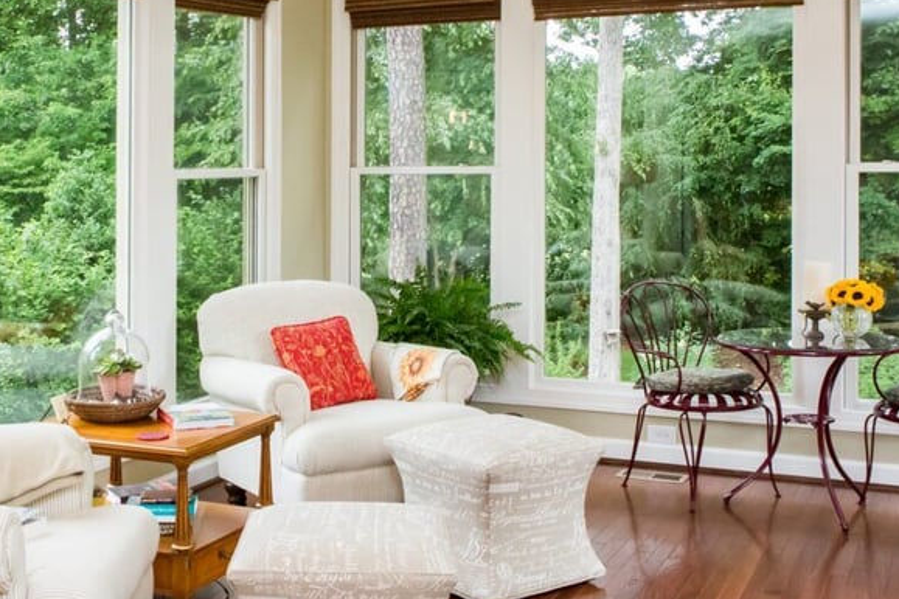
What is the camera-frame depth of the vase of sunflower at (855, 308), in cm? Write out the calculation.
Edges: (855, 277), (855, 347)
Physical span parallel to the image plane: about 27.2 cm
Span in the image = 347 - 277 = 70 px
Focal length: about 1260 px
Depth = focal length * physical span / span in the image = 1260 * 27.2 / 70 = 489.6 cm
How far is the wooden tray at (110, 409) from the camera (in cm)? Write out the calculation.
Edges: (65, 404), (163, 403)
Physical span parallel to the image plane: about 30.2 cm
Span in the image = sqrt((163 - 65)^2 + (404 - 403)^2) = 98 px
Depth = focal length * physical span / span in the image = 1260 * 30.2 / 98 = 388.3 cm
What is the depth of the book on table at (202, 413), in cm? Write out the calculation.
Edges: (171, 417), (234, 413)
Physical span parallel to the image plane: about 20.0 cm
Span in the image = sqrt((234 - 171)^2 + (417 - 413)^2) = 63 px
Depth = focal length * physical span / span in the image = 1260 * 20.0 / 63 = 400.0 cm
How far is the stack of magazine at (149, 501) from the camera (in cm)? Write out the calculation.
Edges: (108, 488), (194, 521)
Physical span parallel to the image plane: about 28.8 cm
Span in the image = sqrt((194 - 108)^2 + (521 - 488)^2) = 92 px
Depth = focal length * physical span / span in the image = 1260 * 28.8 / 92 = 394.4 cm
